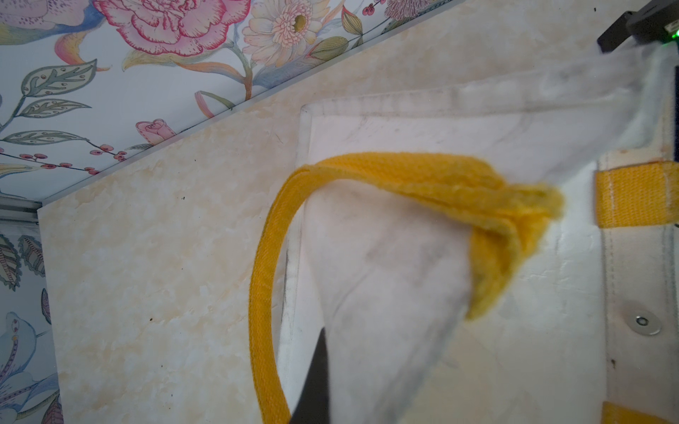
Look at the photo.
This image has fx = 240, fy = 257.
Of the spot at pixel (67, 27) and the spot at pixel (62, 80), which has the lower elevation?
The spot at pixel (62, 80)
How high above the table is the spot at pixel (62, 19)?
17 cm
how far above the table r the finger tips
23 cm
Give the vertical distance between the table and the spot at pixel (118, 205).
0 cm
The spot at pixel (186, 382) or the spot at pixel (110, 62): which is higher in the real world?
The spot at pixel (110, 62)
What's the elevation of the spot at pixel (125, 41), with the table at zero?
14 cm
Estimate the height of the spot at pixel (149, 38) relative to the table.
13 cm
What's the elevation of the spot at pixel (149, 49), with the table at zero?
12 cm
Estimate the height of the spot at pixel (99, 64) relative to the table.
13 cm
